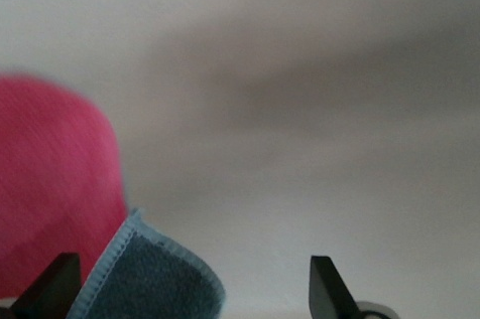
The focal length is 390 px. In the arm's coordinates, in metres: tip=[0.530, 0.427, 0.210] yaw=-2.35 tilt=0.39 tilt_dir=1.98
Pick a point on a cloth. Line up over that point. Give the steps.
Cloth: pixel (151, 300)
Going straight down, the gripper lands at: (198, 262)
Error right in the image ≈ -0.015 m
Error up in the image ≈ -0.003 m
Image right, in the arm's axes = (cos(yaw), sin(yaw)) = (cos(-2.35), sin(-2.35)) = (-0.703, -0.711)
Image up, in the arm's axes = (-sin(yaw), cos(yaw)) = (0.711, -0.703)
Move = error right * image right + error up * image up = -0.015 * (-0.703, -0.711) + (-0.003) * (0.711, -0.703) = (0.008, 0.013) m
Target = tip + move = (0.530, 0.427) + (0.008, 0.013) = (0.538, 0.440) m
Length of the move = sqrt(0.008^2 + 0.013^2) = 0.015 m
Lined up to begin with (within 0.02 m)? 0.015 < 0.02, so yes
